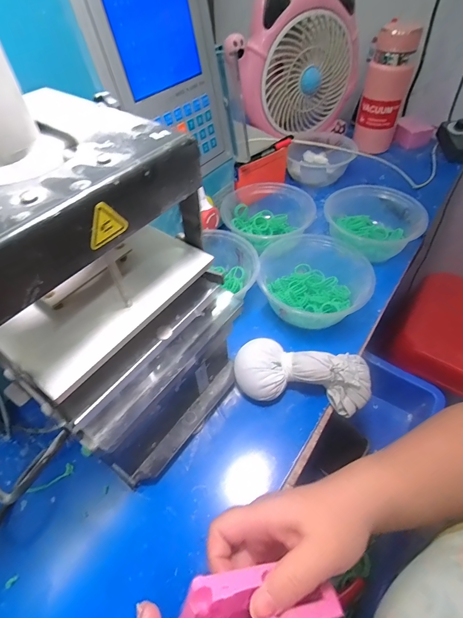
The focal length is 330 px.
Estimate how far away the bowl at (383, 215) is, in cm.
47.5
